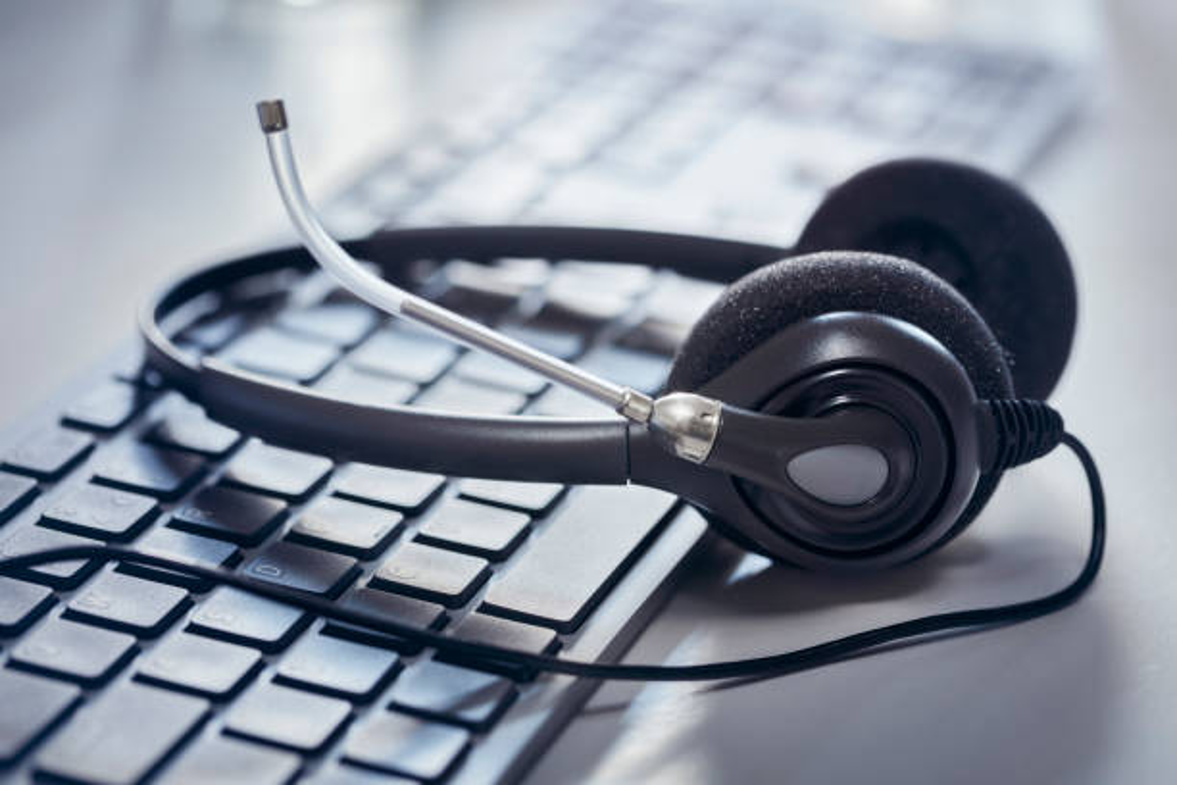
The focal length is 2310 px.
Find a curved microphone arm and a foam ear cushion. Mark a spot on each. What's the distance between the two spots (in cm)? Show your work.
Curved microphone arm: at (408, 301), depth ≈ 40.6 cm
Foam ear cushion: at (843, 295), depth ≈ 39.4 cm
Offset across the image ≈ 7.5 cm
Depth offset = 40.6 - 39.4 = 1.2 cm
Distance = sqrt(offset across the image^2 + depth offset^2) = sqrt(7.5^2 + 1.2^2) = 7.6 cm
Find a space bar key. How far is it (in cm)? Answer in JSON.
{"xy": [577, 557], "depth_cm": 40.8}
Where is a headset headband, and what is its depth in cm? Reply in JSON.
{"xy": [418, 424], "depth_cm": 40.4}
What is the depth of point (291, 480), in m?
0.428
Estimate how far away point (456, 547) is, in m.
0.410
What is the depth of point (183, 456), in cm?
43.5
